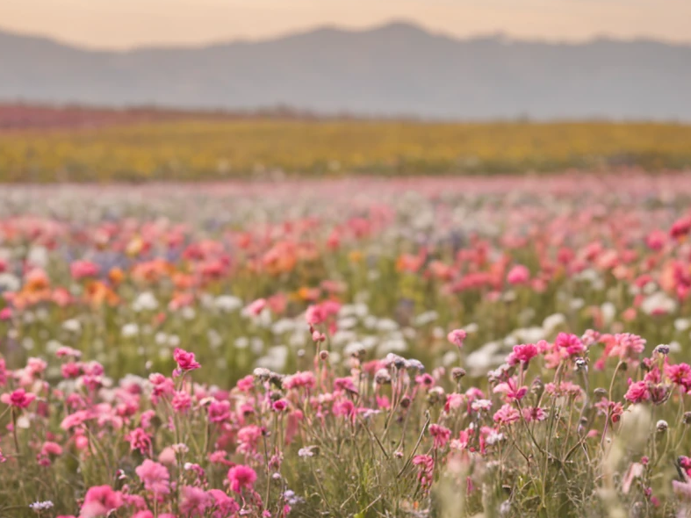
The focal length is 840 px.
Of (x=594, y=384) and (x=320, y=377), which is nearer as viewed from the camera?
(x=320, y=377)

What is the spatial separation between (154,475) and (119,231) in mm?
7874

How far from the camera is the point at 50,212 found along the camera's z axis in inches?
479

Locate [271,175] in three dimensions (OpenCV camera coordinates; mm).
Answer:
(-2241, -2543, 25383)

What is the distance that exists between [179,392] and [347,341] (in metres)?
2.95

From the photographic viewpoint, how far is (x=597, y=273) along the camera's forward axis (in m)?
7.40

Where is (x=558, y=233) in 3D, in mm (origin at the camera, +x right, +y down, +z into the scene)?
(2158, -253, 8560)

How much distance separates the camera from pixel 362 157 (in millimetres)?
30958

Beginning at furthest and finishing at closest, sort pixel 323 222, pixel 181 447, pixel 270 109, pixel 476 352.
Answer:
pixel 270 109
pixel 323 222
pixel 476 352
pixel 181 447

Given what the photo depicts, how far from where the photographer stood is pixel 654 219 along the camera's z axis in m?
10.8

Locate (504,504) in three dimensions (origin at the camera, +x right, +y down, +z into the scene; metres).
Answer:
(0.44, 0.69, 2.35)

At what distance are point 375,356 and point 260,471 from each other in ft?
10.3

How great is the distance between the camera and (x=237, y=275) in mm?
7850

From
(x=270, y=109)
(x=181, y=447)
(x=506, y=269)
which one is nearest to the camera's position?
(x=181, y=447)

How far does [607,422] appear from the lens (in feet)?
8.22

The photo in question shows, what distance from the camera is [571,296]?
716cm

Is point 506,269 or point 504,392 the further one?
point 506,269

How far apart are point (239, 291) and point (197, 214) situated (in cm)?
512

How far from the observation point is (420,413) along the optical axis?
345 centimetres

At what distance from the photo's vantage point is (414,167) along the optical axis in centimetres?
2795

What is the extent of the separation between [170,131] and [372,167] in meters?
19.2

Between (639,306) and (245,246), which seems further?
(245,246)

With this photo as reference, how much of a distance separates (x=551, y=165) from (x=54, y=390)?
2608 centimetres
